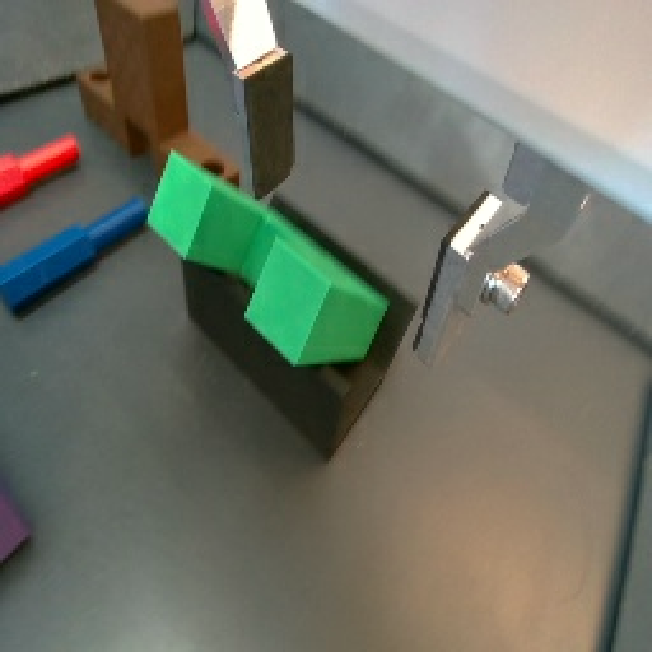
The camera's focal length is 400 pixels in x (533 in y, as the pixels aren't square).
Given the surface at (x=159, y=548) and the surface at (x=408, y=110), return the one farther from the camera. Tell me briefly.
Answer: Farther: the surface at (x=408, y=110)
Estimate how far from the lens the fixture @ (x=311, y=390) is. (in m) Tell me briefly.
Answer: Estimated at 0.206 m.
Work out how far the surface at (x=362, y=571) is from the camera's viewpoint. (in m) Tell me briefly.
Answer: Estimated at 0.197 m.
How far away does the surface at (x=543, y=625) sit from the point where this was shot? (in m) Tell me briefly.
Answer: 0.195 m from the camera.
Give me the range from the camera to the surface at (x=340, y=454). (in m) Tell me briefly.
Answer: Roughly 0.229 m.
Estimate depth: the surface at (x=90, y=248). (in m) Tell me briefly.
Answer: Estimated at 0.269 m.
Could you tell me how far apart the fixture @ (x=311, y=390) and the surface at (x=543, y=625) really are? (in m) Tell me briefly.
Answer: 0.143 m or so.
What is the depth value of the surface at (x=92, y=541)? (in m) Tell me briefly.
Answer: Depth: 0.187 m.
